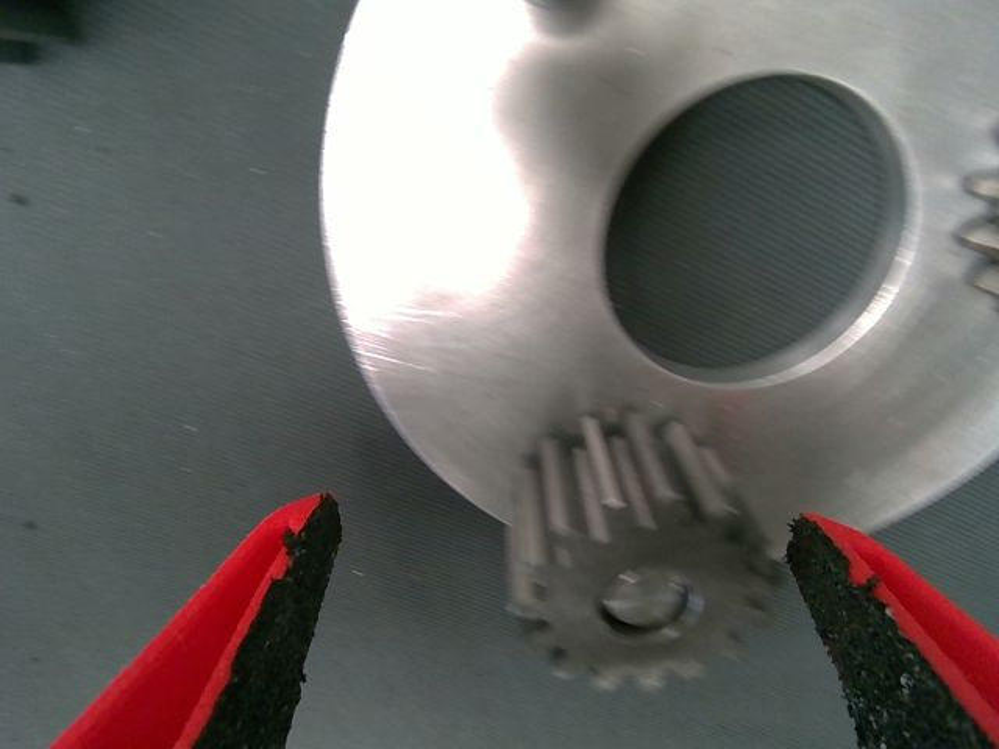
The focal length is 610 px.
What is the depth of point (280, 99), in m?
0.091
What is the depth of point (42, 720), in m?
0.149
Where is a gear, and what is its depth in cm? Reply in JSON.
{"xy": [640, 576], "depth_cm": 9.3}
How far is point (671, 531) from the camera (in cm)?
8.9
